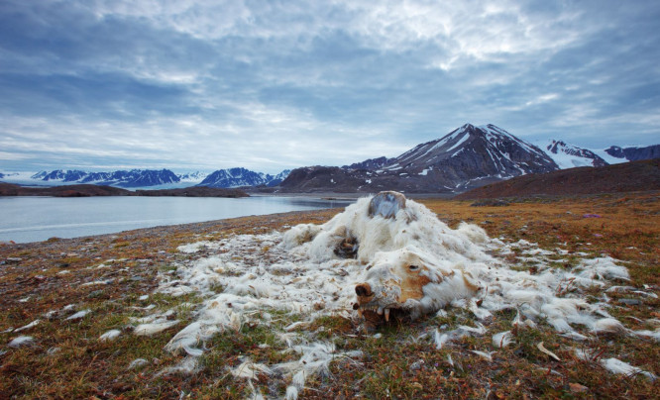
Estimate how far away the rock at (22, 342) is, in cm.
335.2
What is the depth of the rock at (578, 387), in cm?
223.6
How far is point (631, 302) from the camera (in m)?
3.951
